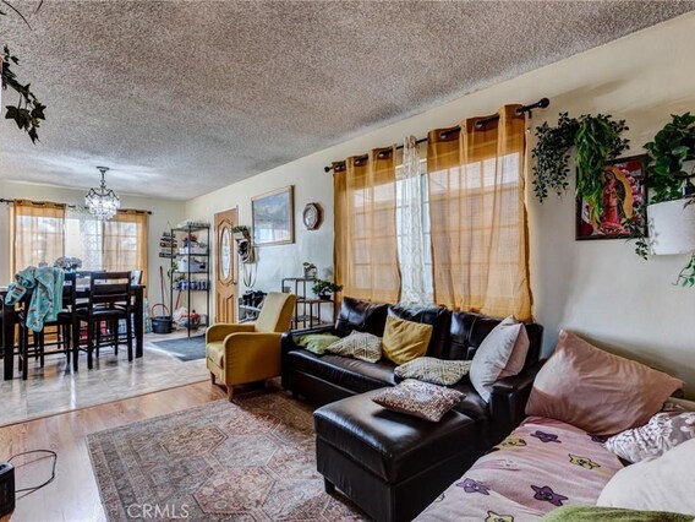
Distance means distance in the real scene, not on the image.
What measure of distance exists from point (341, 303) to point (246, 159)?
2.12 metres

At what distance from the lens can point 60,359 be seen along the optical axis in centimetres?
449

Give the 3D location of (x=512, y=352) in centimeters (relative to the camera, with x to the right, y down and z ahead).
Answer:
(91, 51, 207)

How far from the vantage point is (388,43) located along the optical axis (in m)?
2.06

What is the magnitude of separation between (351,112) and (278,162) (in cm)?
175

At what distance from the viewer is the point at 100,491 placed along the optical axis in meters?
1.92

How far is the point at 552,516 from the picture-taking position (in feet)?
2.88

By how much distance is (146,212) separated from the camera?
21.5ft

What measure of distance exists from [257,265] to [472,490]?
445cm

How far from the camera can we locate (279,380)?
3774 millimetres

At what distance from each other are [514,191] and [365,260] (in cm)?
147

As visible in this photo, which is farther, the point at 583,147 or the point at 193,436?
the point at 193,436

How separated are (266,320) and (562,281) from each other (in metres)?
2.65

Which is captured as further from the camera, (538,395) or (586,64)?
(586,64)

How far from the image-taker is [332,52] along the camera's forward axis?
2.13 metres

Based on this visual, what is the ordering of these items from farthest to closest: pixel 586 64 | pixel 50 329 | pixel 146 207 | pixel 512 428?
pixel 146 207, pixel 50 329, pixel 586 64, pixel 512 428

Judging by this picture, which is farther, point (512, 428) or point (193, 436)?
point (193, 436)

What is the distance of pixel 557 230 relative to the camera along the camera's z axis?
7.86 ft

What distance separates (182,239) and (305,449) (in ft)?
18.4

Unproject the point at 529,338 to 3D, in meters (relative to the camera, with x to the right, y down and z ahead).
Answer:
(1.09, 0.47, 2.24)

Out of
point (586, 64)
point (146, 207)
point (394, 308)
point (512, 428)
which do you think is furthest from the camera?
point (146, 207)

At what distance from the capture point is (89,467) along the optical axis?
2155mm

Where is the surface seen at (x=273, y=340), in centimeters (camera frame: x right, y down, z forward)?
(-68, 72, 338)
